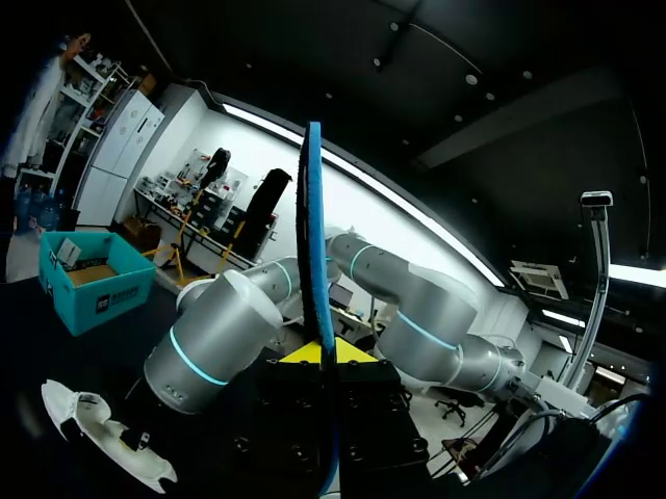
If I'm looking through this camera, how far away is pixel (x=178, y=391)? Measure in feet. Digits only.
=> 0.5
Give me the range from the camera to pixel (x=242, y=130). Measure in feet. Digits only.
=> 9.9
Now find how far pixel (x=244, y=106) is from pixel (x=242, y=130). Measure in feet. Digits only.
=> 1.5
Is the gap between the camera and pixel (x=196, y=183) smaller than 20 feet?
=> Yes
